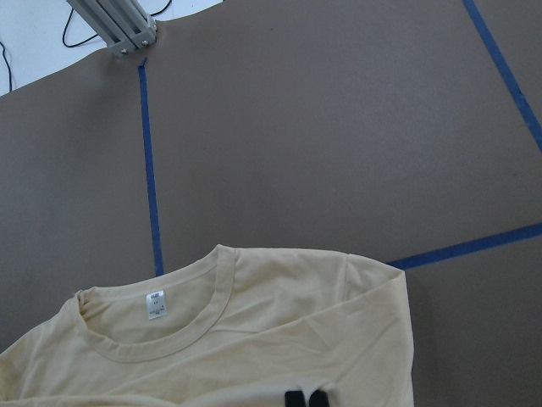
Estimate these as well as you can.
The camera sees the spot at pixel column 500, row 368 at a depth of 31 cm.
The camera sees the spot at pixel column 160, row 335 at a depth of 40 cm.
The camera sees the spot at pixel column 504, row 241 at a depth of 34 cm.
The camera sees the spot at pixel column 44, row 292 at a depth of 46 cm.
